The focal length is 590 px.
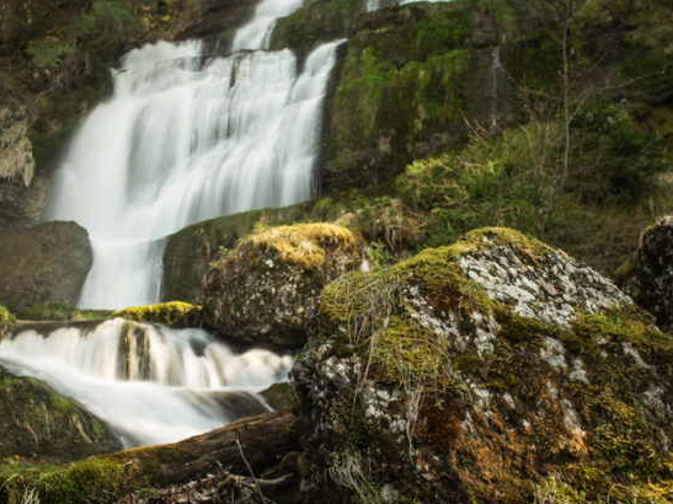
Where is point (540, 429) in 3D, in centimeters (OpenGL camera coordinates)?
(110, -97, -332)

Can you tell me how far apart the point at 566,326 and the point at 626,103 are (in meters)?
8.81

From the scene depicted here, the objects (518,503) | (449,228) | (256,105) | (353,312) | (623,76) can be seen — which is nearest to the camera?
(518,503)

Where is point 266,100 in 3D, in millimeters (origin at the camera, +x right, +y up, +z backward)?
(-2060, 4373, -16942)

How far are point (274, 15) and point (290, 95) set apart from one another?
9.41 meters

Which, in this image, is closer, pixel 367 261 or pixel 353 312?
pixel 353 312

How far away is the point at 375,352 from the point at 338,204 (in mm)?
8874

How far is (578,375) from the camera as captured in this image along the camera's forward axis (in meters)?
3.60

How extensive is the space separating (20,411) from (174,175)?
11281mm

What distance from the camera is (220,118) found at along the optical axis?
57.2 ft

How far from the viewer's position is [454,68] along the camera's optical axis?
14.0 metres

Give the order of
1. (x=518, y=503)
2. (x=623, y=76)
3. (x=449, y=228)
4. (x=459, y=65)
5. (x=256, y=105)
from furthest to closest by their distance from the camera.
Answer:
(x=256, y=105)
(x=459, y=65)
(x=623, y=76)
(x=449, y=228)
(x=518, y=503)

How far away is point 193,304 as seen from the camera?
11.4m

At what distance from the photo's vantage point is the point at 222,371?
29.7 feet

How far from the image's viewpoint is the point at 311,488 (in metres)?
3.55

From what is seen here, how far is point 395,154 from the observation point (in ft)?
44.9

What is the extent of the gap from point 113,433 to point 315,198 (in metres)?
8.24

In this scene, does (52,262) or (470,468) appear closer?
(470,468)

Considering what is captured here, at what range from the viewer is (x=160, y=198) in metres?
16.6

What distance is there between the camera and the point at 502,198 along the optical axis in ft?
29.7

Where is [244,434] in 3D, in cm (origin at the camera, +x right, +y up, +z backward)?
(-69, -134, -430)

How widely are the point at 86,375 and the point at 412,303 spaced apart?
6.90 metres

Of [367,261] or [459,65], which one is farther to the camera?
[459,65]
